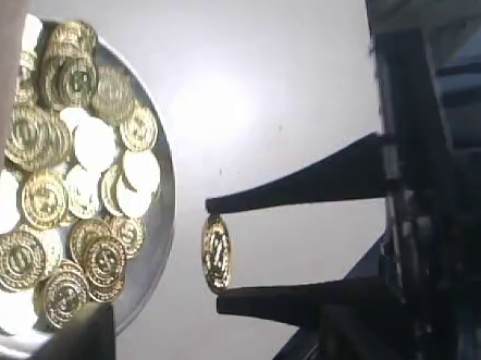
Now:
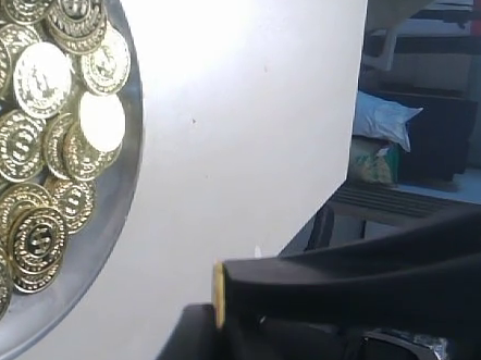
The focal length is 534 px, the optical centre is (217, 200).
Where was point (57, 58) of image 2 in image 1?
[102, 128]
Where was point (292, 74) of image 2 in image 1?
[307, 131]
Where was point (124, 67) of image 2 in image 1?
[153, 132]
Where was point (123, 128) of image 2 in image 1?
[159, 176]
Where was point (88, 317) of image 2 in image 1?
[153, 331]
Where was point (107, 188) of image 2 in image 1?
[152, 223]
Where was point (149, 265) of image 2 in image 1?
[200, 293]
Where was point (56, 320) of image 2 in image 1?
[124, 323]
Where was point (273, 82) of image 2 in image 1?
[289, 138]
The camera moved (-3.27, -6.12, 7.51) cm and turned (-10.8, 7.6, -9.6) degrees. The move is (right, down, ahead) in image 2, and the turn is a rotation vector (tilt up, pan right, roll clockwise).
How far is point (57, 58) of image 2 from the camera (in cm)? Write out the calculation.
In image 1: (102, 128)
Lens distortion: small
Without the rotation = (102, 128) rotated by (10.8, -7.6, 9.6) degrees = (42, -10)
Shift in y = -10 - 58 = -68 px
Pixels from centre = -10 - 200 = -210 px
Depth = (focal length × move down - pixels from centre × move ahead) / shift = (534 × (-6.12) - (-210) × 7.51) / (-68) = (-3268.08 - (-1577.1)) / (-68) = -1690.98 / (-68) = 24.9 cm
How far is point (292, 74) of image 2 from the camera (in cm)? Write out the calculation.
In image 1: (307, 131)
Lens distortion: small
Without the rotation = (307, 131) rotated by (10.8, -7.6, 9.6) degrees = (257, 38)
Shift in y = 38 - 74 = -36 px
Pixels from centre = 38 - 200 = -162 px
Depth = (focal length × move down - pixels from centre × move ahead) / shift = (534 × (-6.12) - (-162) × 7.51) / (-36) = (-3268.08 - (-1216.62)) / (-36) = -2051.46 / (-36) = 57.0 cm
